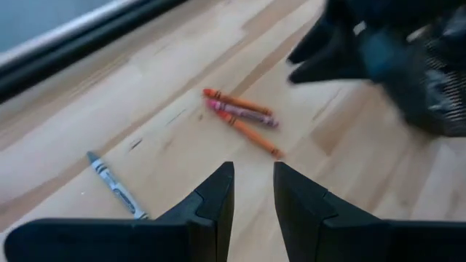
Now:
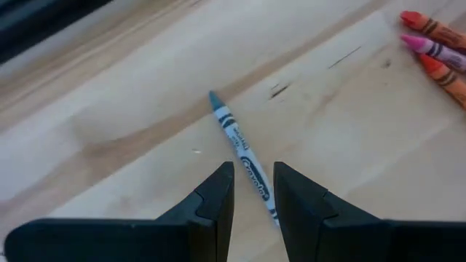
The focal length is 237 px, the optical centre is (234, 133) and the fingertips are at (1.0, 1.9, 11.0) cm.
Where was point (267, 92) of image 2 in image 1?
[128, 146]
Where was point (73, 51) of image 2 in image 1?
out of view
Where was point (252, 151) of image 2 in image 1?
[121, 184]
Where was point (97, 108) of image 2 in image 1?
out of view
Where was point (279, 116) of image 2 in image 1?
[137, 159]
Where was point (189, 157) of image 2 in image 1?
[77, 198]
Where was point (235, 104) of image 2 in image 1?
[106, 156]
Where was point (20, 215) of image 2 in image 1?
out of view
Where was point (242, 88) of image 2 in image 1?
[110, 146]
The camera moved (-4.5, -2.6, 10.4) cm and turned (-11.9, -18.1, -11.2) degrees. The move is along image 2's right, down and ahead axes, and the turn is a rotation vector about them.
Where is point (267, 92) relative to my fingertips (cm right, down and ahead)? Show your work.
Match in image 1: (128, 146)
Lens distortion: small
Without the rotation = (128, 146) rotated by (11.9, 18.1, 11.2) degrees = (212, 85)
Shift in x = 212 − 267 = -55 px
Pixels from centre = 212 − 234 = -22 px
Depth = (focal length × move right − pixels from centre × move ahead) ÷ shift = (237 × (-4.5) − (-22) × 10.4) ÷ (-55) = (-1066.5 − (-228.8)) ÷ (-55) = -837.7 ÷ (-55) = 15.2 cm
Right of the camera = (x − centre x) × depth ÷ focal length = (267 − 234) × 15.2 ÷ 237 = 2.1 cm
Down from the camera = (y − centre y) × depth ÷ focal length = (92 − 133) × 15.2 ÷ 237 = -2.6 cm
Offset = (right, down, depth) − fingertips = (2.1, -2.6, 15.2) − (1.0, 1.9, 11.0) = (1.1, -4.5, 4.2) cm
Between the fingers? no
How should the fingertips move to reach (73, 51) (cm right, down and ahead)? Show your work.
Match in image 1: out of view, so can't triangulate
Depth by eye ≈ 14.7 cm
Right of the camera ≈ -10.1 cm
Down from the camera ≈ -5.2 cm
Offset = (right, down, depth) − fingertips = (-10.1, -5.2, 14.7) − (1.0, 1.9, 11.0) = (-11.1, -7.1, 3.7) cm
Between the fingers? no
